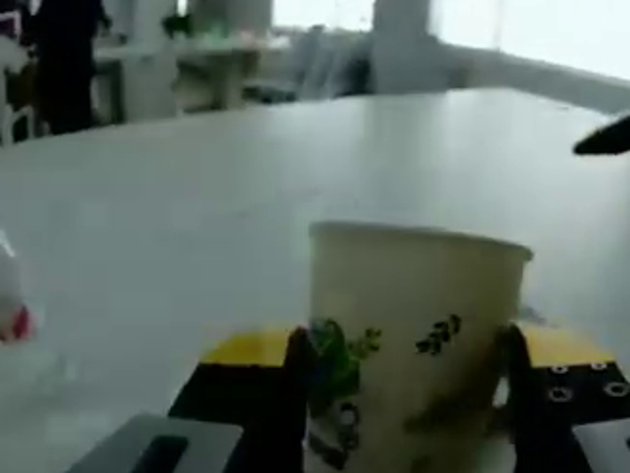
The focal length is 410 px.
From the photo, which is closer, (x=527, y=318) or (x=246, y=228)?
(x=527, y=318)

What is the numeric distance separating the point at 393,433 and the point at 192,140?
2.836 ft

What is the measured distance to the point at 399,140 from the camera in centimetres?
92.3

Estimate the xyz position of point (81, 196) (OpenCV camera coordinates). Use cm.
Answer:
(-38.9, -4.5, 59.2)

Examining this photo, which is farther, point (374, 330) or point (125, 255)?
point (125, 255)

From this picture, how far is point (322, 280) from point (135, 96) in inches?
123.50

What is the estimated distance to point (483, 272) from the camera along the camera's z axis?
0.09 meters

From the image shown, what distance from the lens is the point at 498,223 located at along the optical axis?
0.56 metres

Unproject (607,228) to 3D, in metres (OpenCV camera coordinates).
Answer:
(0.460, 0.007, 0.529)

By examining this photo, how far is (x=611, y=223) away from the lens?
21.54 inches

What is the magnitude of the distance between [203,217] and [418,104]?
1023 millimetres

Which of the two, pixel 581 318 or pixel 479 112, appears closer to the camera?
pixel 581 318

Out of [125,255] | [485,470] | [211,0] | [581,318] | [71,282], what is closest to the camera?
[485,470]

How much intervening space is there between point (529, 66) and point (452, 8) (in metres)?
0.75

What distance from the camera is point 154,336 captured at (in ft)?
1.17

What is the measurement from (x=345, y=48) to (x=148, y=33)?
3.67 metres

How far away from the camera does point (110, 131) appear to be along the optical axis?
917 mm

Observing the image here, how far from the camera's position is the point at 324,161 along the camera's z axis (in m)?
0.78

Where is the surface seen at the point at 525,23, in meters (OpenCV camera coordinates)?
(1.298, -1.319, 2.049)

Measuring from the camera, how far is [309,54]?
2.58 metres

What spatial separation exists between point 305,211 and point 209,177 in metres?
0.21

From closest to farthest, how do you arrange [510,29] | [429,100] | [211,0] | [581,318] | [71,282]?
1. [581,318]
2. [71,282]
3. [429,100]
4. [510,29]
5. [211,0]

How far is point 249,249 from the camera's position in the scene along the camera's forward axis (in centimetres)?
49.5
